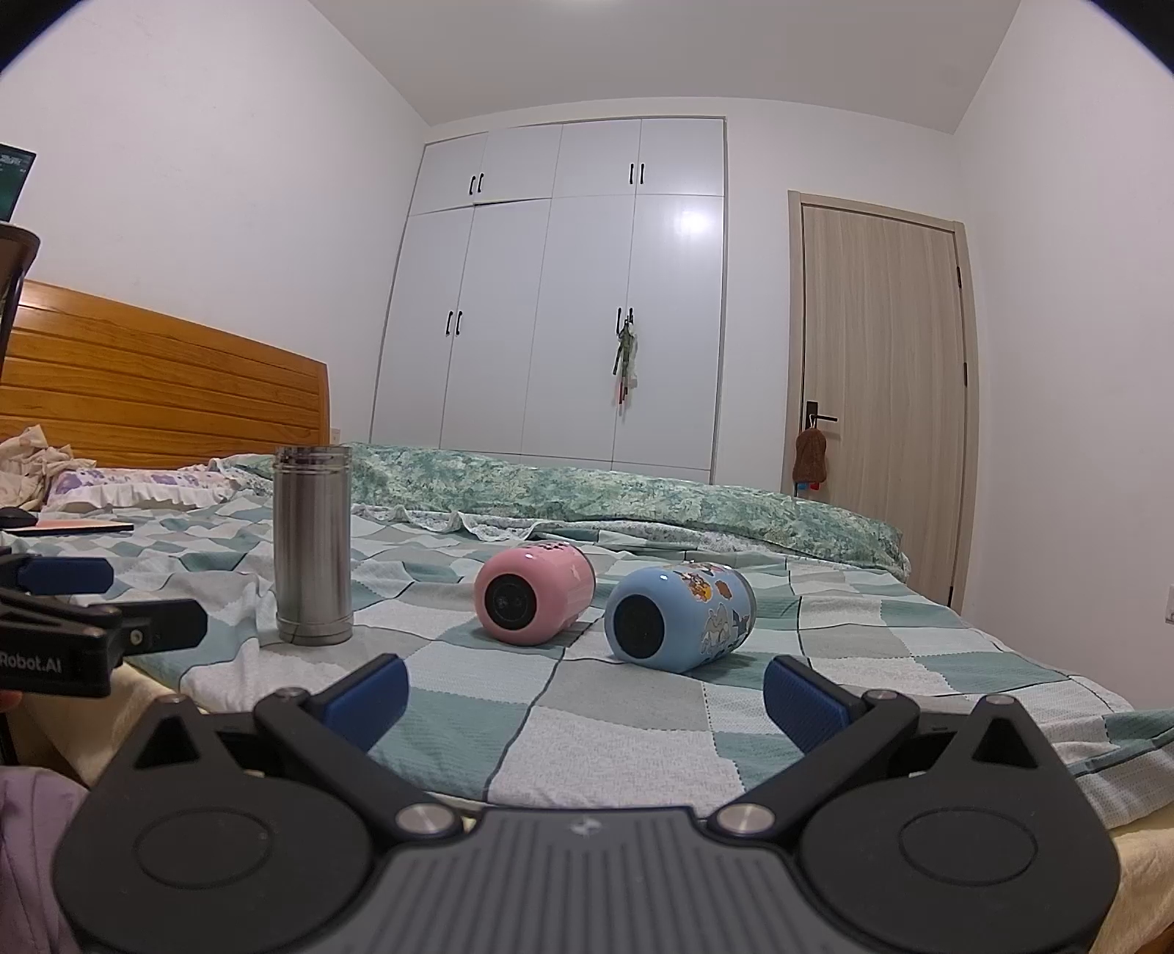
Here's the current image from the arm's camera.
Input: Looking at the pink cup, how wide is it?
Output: 78 millimetres
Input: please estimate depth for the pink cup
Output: 425 millimetres
